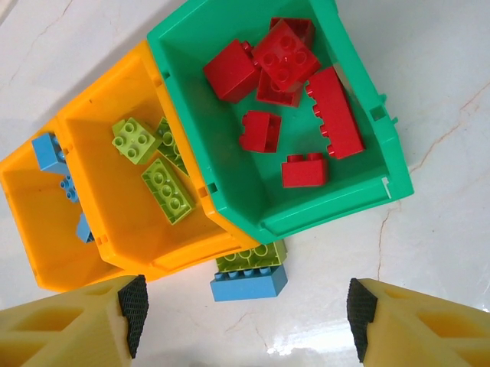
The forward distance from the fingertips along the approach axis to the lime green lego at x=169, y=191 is 21 centimetres.
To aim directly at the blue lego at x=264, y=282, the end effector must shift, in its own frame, down.
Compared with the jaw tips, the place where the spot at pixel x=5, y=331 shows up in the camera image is lower.
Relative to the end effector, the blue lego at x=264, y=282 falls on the right.
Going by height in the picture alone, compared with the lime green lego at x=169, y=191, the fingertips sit lower.
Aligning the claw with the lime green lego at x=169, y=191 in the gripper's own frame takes 8 centimetres to the left and 8 centimetres down.
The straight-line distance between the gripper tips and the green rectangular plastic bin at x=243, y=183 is 15 centimetres.
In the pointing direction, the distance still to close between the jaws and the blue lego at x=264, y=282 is 12 centimetres.
